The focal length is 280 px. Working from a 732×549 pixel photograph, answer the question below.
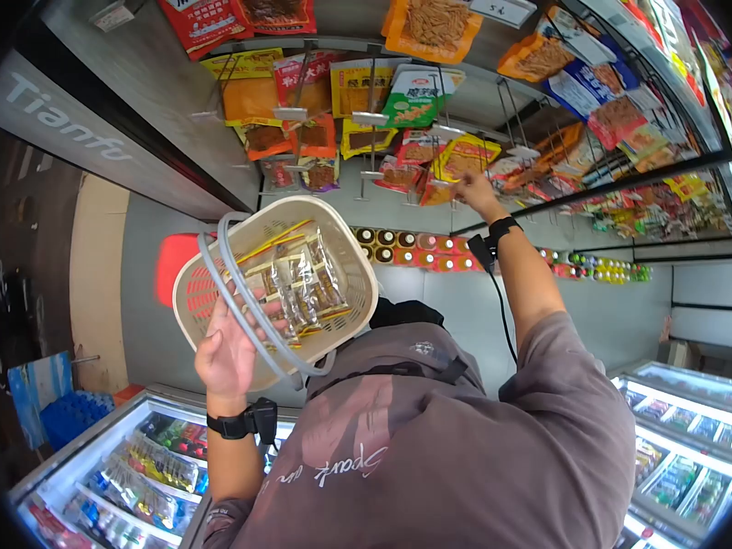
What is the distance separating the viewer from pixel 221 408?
30.3cm

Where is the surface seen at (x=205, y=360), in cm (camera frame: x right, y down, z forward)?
(-18.4, 9.9, 27.3)

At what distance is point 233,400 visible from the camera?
1.019 ft

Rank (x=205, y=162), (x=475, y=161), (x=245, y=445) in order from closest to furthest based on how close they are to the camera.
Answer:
(x=245, y=445) < (x=205, y=162) < (x=475, y=161)

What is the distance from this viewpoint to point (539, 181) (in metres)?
1.032

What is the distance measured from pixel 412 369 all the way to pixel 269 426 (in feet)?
0.737

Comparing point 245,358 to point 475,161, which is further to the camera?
point 475,161

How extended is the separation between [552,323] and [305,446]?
33.6 cm

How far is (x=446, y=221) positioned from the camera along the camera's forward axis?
127.2 cm

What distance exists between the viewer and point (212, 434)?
30.2 centimetres

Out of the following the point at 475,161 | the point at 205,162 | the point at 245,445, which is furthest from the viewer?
the point at 475,161

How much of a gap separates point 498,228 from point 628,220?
170.9 cm

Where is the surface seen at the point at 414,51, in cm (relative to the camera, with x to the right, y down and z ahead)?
(9.2, -42.9, 40.9)

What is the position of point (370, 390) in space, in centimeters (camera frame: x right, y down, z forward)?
(0.5, 14.8, 33.6)

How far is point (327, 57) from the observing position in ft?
1.635

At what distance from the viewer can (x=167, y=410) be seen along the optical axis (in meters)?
1.122

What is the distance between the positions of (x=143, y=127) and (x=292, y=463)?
1.960ft

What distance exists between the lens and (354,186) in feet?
3.991

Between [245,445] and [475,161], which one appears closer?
[245,445]

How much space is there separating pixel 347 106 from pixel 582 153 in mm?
778

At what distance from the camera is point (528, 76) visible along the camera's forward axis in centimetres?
44.7

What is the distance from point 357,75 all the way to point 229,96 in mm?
371
